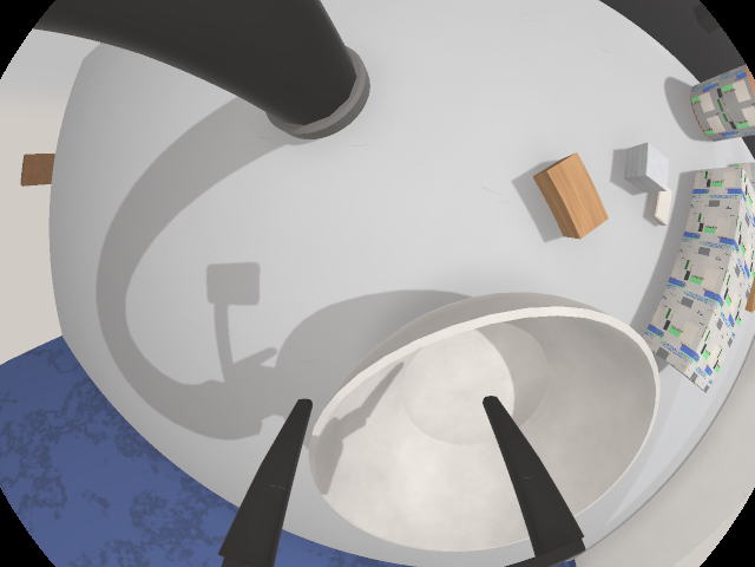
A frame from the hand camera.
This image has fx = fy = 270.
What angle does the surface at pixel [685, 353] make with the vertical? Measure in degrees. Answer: 1
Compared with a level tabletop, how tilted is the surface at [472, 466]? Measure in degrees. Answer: 55
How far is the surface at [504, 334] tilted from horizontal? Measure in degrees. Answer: 0
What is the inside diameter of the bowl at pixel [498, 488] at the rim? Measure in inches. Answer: 8.6
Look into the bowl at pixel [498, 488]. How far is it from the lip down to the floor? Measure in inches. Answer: 4.0
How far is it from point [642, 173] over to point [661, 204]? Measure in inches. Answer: 1.9
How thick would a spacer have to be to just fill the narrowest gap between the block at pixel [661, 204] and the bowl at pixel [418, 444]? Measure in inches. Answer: 5.5
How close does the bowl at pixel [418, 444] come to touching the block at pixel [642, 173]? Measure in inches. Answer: 5.3
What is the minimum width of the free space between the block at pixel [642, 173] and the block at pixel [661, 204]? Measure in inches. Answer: 0.4
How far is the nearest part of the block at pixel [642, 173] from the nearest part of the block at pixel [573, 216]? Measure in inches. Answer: 2.3
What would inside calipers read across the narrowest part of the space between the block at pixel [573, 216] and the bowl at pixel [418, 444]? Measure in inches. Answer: 2.2
